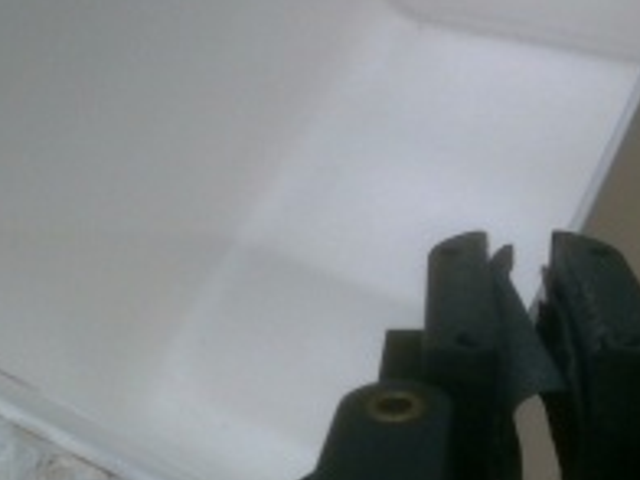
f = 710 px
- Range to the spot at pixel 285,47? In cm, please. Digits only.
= 32.1
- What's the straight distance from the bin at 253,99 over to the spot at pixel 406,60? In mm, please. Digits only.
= 76
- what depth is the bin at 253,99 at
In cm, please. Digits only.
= 31.4
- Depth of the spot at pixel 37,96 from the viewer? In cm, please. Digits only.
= 24.8
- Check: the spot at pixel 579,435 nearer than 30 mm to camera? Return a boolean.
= false
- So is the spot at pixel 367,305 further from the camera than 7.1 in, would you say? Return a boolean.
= true
